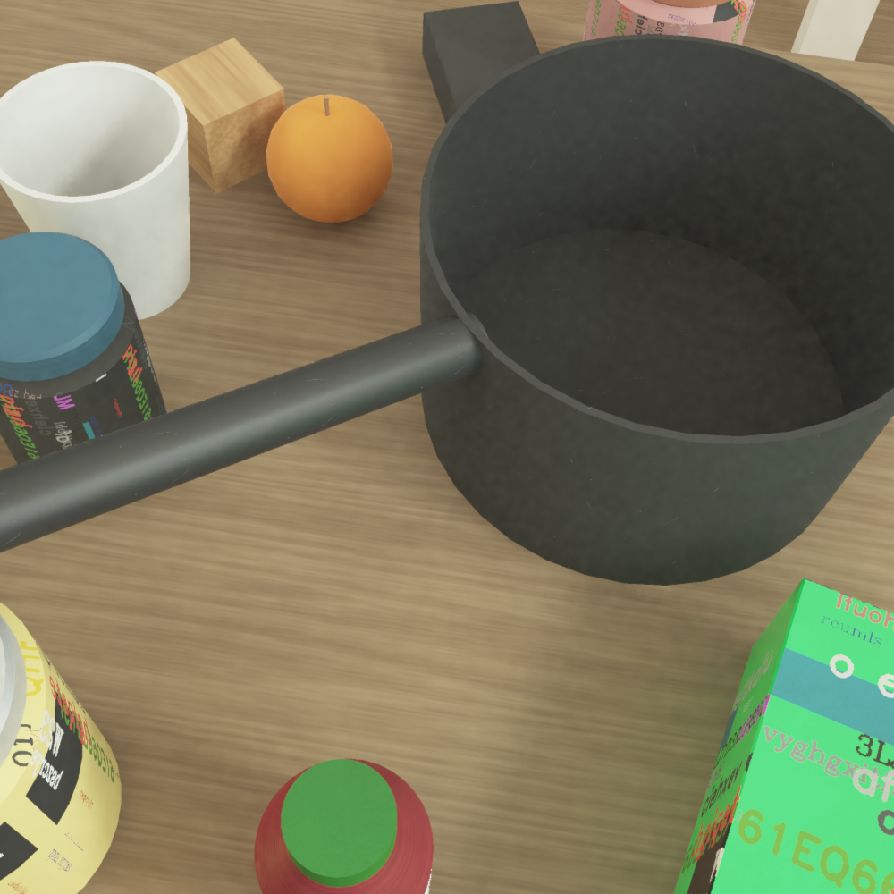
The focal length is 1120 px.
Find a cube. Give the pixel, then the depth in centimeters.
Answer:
[226, 112], 53.1 centimeters

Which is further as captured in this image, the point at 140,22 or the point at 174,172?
the point at 140,22

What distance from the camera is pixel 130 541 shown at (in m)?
0.462

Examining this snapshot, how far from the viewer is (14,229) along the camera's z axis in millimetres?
547

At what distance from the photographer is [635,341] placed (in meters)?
0.521

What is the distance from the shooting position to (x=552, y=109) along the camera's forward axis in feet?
1.581

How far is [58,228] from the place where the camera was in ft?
1.492

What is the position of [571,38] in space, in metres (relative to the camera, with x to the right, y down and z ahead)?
(0.071, -0.231, 0.638)

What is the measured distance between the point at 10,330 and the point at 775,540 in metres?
0.299

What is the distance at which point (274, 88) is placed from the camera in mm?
541

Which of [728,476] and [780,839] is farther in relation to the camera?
[728,476]

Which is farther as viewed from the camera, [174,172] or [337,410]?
[174,172]

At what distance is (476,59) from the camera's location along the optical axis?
22.94 inches

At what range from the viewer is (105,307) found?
0.391 m

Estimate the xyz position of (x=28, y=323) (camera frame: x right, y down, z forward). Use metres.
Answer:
(-0.144, -0.043, 0.386)

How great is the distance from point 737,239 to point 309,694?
0.964 feet

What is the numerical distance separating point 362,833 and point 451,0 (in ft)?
5.689

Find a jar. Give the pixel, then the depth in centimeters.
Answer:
(68,347), 38.3 centimeters

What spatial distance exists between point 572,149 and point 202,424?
0.250 metres
